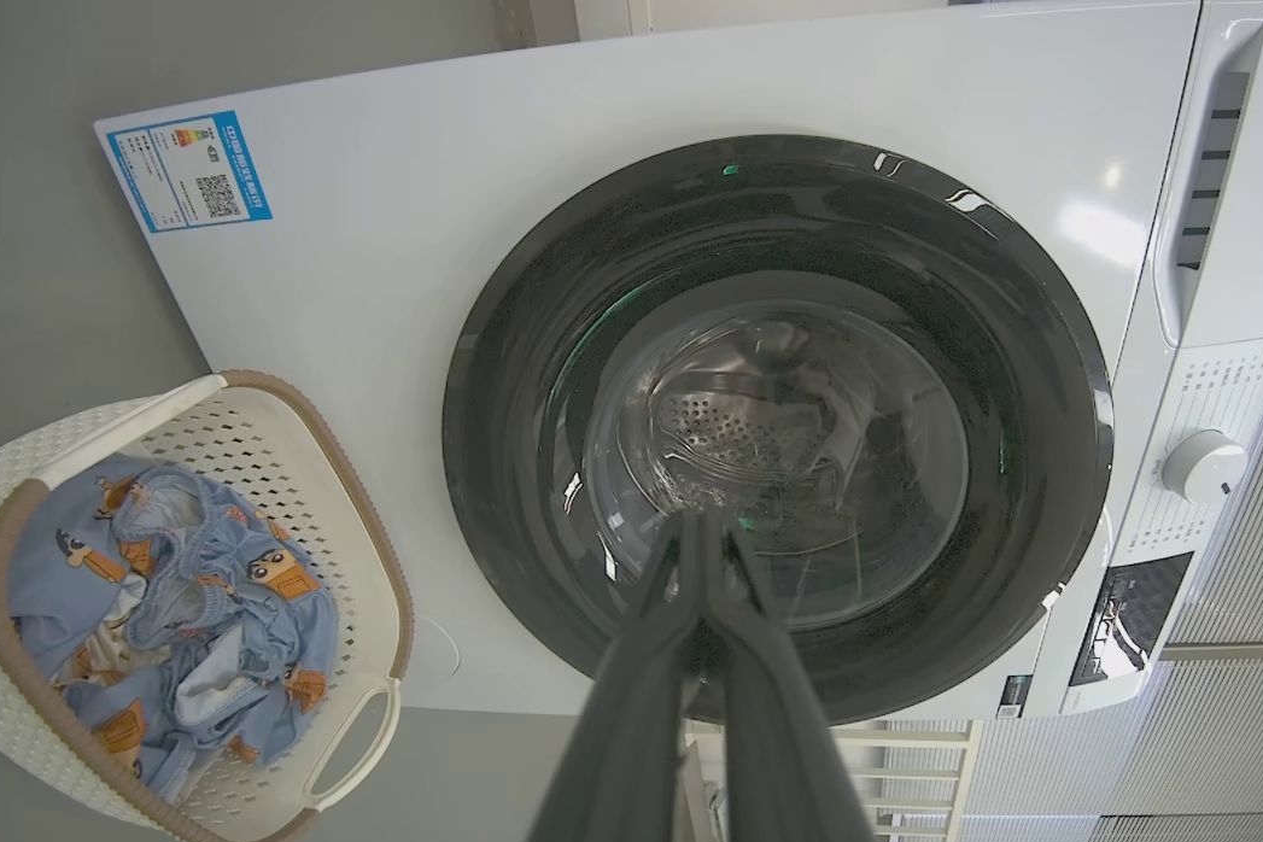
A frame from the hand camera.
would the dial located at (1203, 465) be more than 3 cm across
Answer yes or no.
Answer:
yes
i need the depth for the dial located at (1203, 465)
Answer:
41.0 cm
